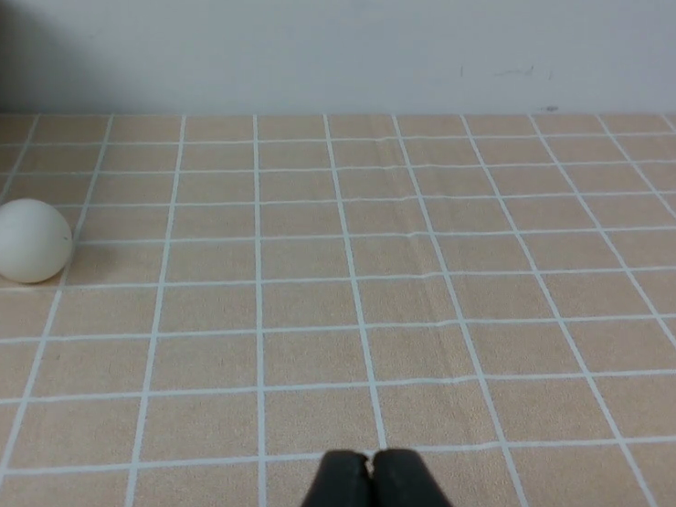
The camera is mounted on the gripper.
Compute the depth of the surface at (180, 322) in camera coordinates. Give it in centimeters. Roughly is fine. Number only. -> 39
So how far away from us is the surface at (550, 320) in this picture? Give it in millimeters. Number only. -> 391
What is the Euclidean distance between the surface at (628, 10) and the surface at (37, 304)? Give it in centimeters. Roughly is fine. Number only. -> 40
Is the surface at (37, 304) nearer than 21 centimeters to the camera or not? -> No
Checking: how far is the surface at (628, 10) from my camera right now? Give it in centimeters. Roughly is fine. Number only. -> 54
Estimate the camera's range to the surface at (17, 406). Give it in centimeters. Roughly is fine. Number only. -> 34
